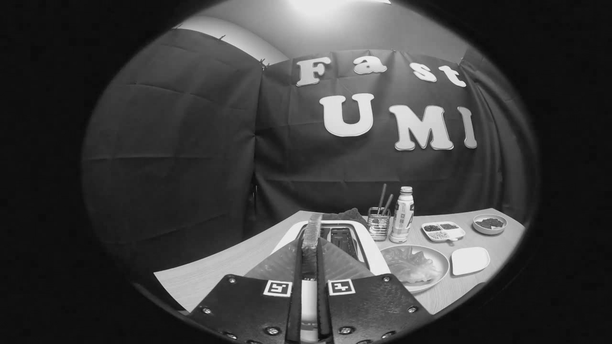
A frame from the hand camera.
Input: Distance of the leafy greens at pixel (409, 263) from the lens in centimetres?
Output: 24.9
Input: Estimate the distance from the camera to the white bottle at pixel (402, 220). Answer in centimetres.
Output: 39.7
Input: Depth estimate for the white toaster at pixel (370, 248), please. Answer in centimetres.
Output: 15.9
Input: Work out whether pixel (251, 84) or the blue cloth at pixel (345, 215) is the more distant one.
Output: pixel (251, 84)
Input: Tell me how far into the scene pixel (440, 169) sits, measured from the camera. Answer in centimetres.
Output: 61.4
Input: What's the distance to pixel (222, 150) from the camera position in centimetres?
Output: 73.7
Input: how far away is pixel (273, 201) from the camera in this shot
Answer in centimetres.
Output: 98.3
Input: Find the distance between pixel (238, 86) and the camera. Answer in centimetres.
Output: 74.6
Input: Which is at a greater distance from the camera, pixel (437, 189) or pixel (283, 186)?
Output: pixel (283, 186)
